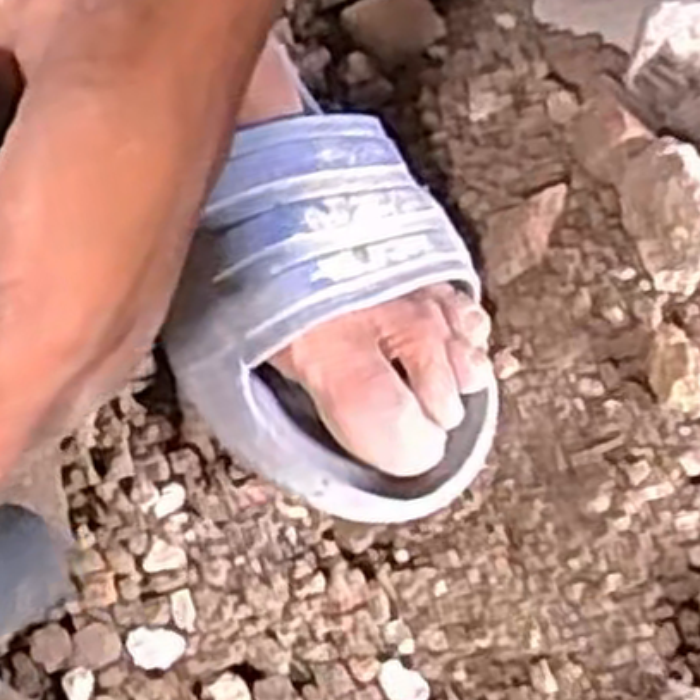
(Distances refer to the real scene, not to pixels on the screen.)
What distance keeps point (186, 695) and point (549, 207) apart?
210 mm

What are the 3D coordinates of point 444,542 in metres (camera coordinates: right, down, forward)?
(0.031, 0.064, 0.426)

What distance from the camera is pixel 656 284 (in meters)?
0.446

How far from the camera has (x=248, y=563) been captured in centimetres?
41.4

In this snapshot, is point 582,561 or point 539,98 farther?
point 539,98

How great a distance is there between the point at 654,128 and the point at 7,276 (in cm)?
28.5

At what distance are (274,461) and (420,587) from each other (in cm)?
6.5

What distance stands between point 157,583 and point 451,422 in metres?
0.111

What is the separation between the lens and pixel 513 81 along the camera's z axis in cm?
53.8

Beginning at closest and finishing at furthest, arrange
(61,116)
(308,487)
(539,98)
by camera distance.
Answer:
1. (61,116)
2. (308,487)
3. (539,98)

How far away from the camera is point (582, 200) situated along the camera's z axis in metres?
0.468

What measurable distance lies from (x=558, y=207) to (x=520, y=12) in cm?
15.0

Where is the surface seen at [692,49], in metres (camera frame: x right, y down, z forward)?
(0.125, -0.109, 0.491)

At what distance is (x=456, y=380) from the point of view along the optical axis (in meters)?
0.435

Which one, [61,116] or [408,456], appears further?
[408,456]

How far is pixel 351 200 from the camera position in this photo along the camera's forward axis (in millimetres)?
424

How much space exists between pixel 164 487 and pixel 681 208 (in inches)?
7.74

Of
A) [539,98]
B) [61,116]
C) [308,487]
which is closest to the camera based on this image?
[61,116]

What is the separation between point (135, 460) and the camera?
0.421 m

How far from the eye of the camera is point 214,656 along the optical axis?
402 millimetres

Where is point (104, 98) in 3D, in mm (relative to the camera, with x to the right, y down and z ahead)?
(-47, -47, 248)

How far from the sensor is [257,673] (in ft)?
1.320
